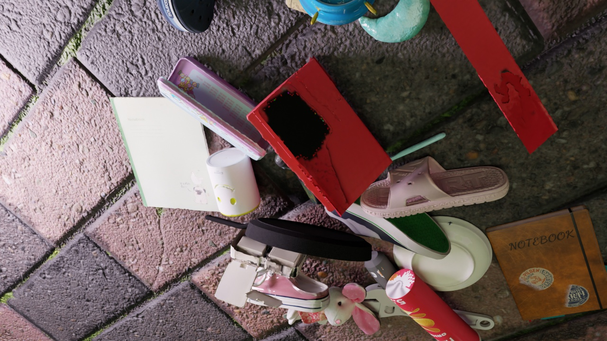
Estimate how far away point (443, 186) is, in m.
0.69
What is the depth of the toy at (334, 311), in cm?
93.2
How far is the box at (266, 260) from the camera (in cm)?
83.8
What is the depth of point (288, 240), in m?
0.79
